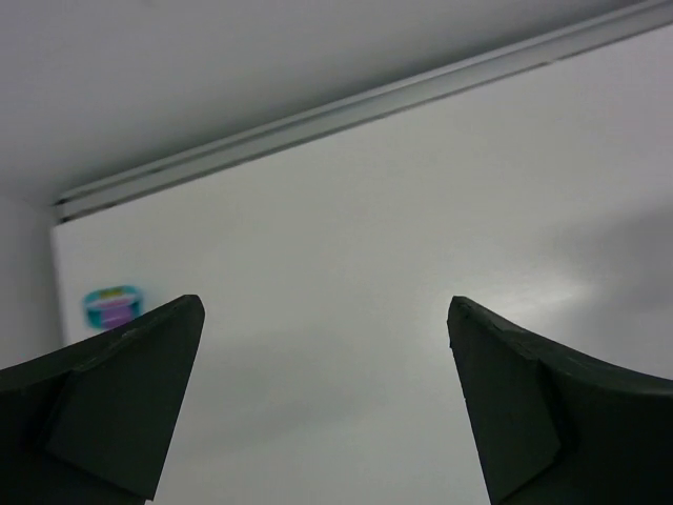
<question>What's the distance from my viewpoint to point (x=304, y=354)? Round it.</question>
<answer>I'd estimate 50 cm.</answer>
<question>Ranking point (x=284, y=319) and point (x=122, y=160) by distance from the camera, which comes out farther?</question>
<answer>The more distant is point (x=122, y=160).</answer>
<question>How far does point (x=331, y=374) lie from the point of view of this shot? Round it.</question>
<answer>Roughly 49 cm from the viewpoint.</answer>
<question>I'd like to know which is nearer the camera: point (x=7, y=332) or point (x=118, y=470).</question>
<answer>Point (x=118, y=470) is closer to the camera.</answer>
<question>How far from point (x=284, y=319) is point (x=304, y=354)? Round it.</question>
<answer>My estimate is 5 cm.</answer>
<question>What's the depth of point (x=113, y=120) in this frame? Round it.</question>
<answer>Point (x=113, y=120) sits about 51 cm away.</answer>
